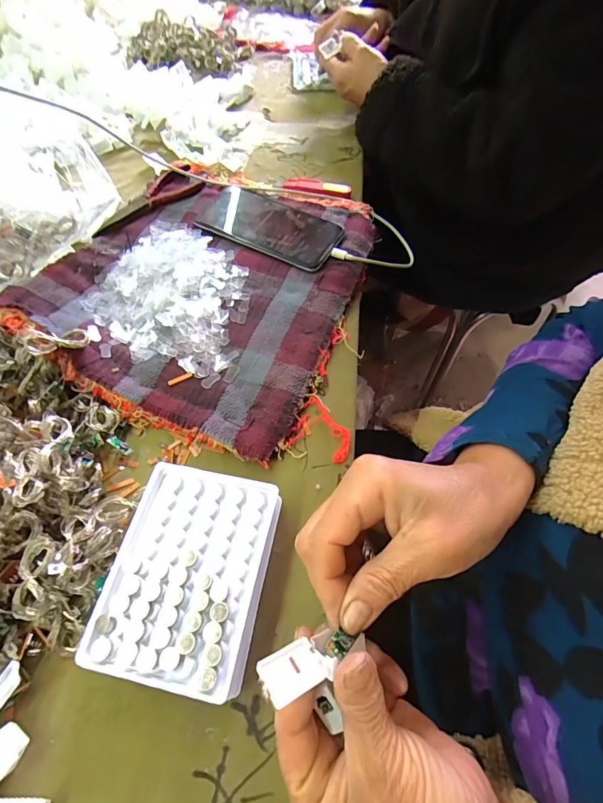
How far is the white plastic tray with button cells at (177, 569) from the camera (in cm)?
27.4
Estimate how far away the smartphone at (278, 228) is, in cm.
45.7
